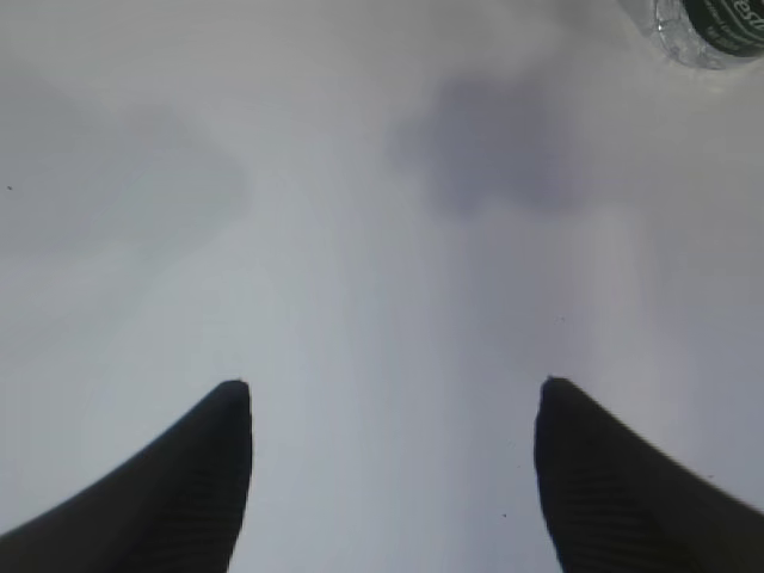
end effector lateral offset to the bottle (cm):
14 right
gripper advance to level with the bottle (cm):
17
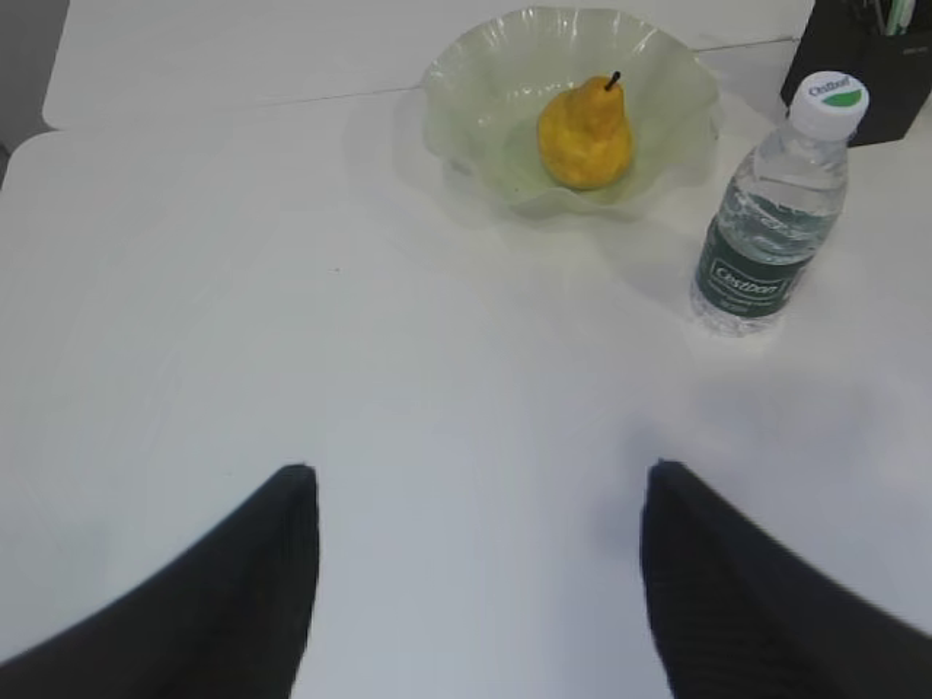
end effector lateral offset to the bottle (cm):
16 right
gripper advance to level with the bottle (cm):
27
